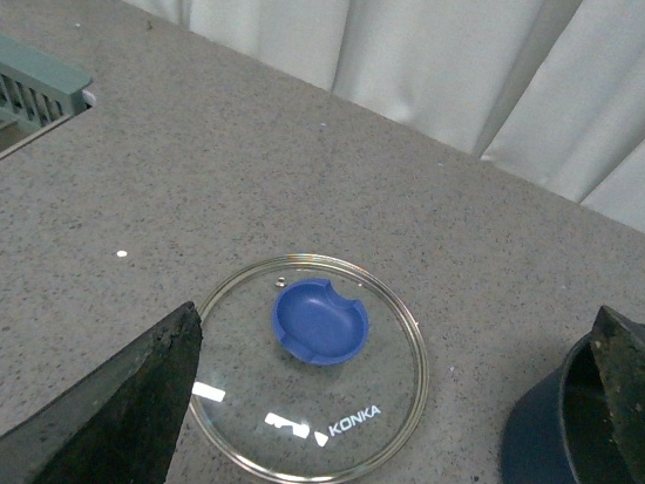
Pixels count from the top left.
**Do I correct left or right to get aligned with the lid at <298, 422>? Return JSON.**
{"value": "left"}

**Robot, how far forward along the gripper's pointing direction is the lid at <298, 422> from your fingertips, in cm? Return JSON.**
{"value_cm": 11.8}

